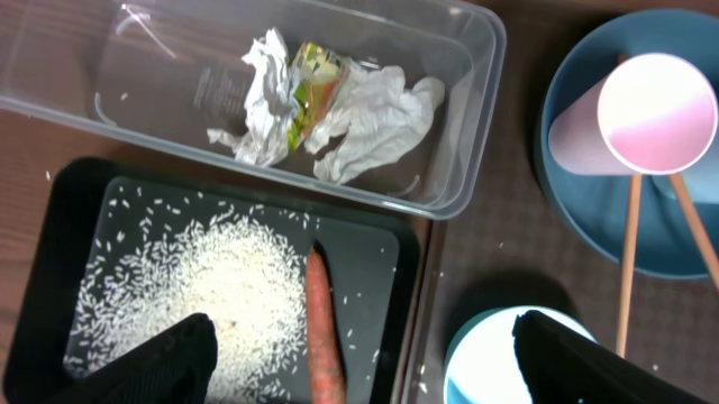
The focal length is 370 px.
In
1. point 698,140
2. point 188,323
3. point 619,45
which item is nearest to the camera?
point 188,323

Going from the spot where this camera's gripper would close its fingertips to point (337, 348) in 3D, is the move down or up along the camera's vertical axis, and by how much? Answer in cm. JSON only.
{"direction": "down", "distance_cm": 8.5}

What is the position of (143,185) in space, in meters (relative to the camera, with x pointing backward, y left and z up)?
(-0.300, 0.181, 0.014)

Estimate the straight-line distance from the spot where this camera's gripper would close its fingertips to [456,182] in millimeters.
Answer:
151

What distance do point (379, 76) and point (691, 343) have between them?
343mm

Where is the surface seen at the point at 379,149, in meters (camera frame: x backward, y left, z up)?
(-0.298, -0.014, 0.043)

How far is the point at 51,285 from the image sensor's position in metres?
0.269

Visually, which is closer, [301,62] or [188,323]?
[188,323]

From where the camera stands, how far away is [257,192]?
297 millimetres

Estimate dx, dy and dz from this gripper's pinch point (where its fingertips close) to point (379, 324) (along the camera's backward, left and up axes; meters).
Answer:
(-0.204, -0.015, -0.067)

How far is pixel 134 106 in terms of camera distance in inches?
12.03

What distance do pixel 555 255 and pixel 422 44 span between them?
0.669 ft

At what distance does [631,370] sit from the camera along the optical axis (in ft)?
0.206

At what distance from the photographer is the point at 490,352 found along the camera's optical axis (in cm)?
29.6

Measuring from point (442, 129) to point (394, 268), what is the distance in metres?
0.123

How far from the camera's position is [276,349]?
0.295 meters

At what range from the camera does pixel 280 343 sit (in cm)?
29.5

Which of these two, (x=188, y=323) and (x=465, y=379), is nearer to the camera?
(x=188, y=323)

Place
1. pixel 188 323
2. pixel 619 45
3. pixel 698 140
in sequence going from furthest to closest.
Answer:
1. pixel 619 45
2. pixel 698 140
3. pixel 188 323

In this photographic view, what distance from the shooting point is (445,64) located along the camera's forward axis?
0.919 feet

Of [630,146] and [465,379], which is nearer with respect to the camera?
[630,146]

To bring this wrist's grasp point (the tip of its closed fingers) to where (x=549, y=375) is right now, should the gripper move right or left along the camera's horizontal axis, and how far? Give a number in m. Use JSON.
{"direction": "right", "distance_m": 0.043}

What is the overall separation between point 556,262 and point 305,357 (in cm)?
22.4

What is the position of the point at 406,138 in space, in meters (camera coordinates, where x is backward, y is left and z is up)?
(-0.303, -0.037, 0.053)

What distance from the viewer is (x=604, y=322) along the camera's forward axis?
0.304 meters

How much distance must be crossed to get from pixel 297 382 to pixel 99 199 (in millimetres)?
221

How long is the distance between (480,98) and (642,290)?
0.762 ft
